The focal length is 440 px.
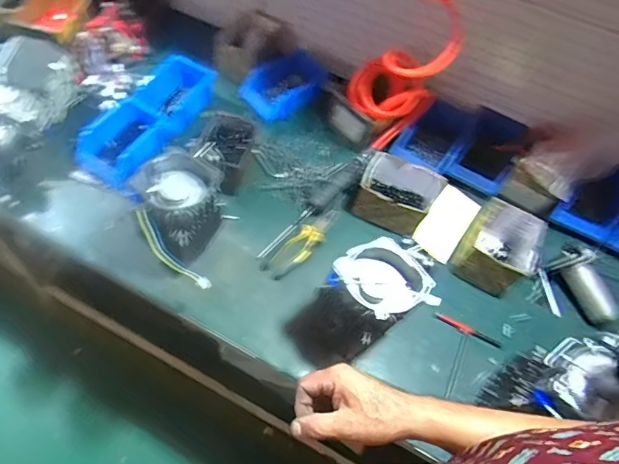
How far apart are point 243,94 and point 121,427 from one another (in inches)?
41.39

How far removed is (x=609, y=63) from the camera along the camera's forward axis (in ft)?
3.098

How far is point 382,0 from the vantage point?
1.034 m

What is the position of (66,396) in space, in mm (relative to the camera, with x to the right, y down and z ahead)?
(-781, 529, 1276)

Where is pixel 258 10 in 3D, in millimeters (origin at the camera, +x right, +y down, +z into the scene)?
(-135, -549, 1113)

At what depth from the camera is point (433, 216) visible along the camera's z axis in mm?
1119

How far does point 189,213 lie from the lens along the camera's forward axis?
0.679m

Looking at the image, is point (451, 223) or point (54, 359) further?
point (54, 359)

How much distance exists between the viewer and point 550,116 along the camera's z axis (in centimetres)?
108.1

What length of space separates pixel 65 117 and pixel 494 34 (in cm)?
95.0

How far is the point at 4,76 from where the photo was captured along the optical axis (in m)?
0.841

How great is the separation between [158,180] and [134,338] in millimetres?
810

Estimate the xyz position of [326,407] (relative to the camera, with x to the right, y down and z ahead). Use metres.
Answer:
(0.016, 0.197, 0.487)

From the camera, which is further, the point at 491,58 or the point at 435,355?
the point at 491,58

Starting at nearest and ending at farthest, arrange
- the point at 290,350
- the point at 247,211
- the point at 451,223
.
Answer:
the point at 290,350
the point at 247,211
the point at 451,223

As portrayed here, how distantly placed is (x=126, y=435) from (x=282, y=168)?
95.3cm

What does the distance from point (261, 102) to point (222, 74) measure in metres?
0.130

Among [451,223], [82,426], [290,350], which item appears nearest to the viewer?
[290,350]

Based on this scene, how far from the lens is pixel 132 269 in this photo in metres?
0.824

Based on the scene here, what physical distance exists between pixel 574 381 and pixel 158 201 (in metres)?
0.646

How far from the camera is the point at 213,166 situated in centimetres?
72.5

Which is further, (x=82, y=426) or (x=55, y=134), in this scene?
(x=82, y=426)

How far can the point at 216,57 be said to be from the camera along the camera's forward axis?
108.9 centimetres
